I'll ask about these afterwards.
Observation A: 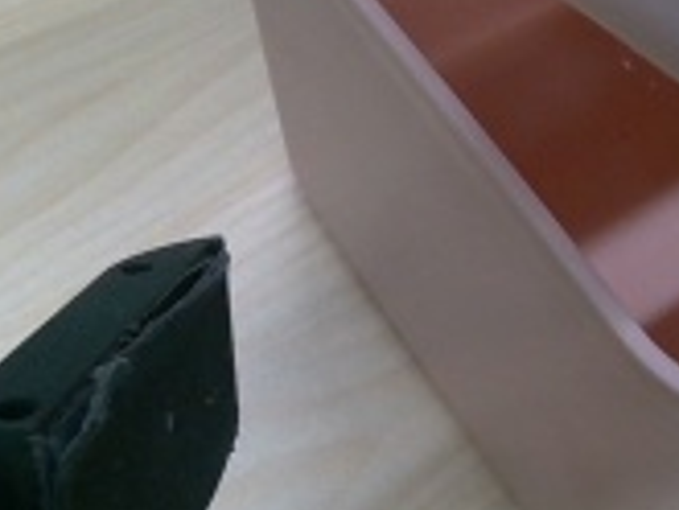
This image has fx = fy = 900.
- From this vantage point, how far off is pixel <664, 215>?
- About 25.1 cm
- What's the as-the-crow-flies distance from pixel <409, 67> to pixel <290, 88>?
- About 9.5 cm
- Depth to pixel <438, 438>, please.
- About 22.9 cm
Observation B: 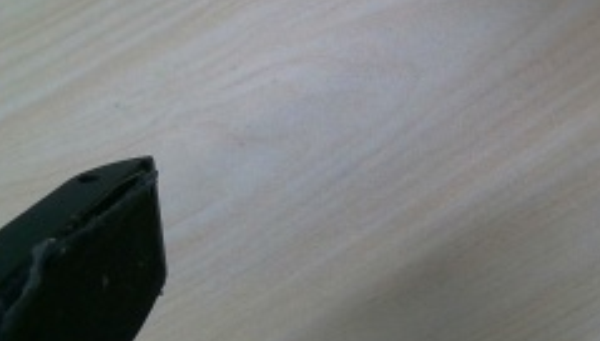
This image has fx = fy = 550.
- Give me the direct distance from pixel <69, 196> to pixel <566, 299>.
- About 11.9 cm
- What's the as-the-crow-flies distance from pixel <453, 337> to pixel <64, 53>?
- About 15.3 cm
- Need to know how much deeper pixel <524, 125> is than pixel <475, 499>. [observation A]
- About 4.6 cm
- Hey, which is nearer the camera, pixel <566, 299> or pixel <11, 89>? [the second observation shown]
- Pixel <566, 299>
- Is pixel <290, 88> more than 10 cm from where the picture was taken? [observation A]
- Yes
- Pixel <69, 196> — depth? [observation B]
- About 8.3 cm
